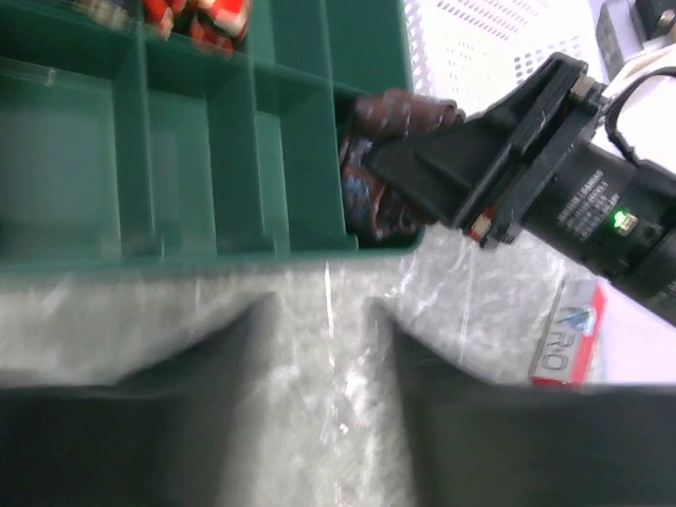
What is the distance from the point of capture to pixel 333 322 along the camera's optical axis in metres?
0.342

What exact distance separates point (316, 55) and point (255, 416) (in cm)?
25.0

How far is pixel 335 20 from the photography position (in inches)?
13.37

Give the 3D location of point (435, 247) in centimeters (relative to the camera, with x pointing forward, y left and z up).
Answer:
(43.7, -10.2, 0.7)

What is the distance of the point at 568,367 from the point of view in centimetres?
51.5

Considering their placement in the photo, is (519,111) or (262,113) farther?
(262,113)

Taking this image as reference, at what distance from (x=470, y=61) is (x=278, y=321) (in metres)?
0.408

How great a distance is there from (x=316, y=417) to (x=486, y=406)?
12.11 inches

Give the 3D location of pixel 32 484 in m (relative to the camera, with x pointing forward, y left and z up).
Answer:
(0.036, 0.027, -0.020)

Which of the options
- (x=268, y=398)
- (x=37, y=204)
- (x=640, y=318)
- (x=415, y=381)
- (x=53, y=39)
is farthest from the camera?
(x=640, y=318)

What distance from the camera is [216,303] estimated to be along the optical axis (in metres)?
0.280

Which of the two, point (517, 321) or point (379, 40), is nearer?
point (379, 40)

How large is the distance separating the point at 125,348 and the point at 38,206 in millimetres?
91

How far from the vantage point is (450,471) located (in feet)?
0.163

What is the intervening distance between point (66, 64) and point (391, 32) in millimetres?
212

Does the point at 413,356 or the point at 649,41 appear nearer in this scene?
the point at 413,356

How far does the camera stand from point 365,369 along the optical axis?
359 millimetres

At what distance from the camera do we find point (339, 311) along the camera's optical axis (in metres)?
0.347

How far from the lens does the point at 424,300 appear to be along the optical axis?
0.419 m

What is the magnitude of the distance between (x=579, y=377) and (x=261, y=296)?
438 millimetres

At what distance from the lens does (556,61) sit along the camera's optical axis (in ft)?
0.654

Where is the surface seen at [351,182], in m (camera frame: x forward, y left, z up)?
(0.270, -0.009, 0.046)

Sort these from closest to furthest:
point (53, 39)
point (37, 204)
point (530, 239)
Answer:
point (53, 39), point (37, 204), point (530, 239)
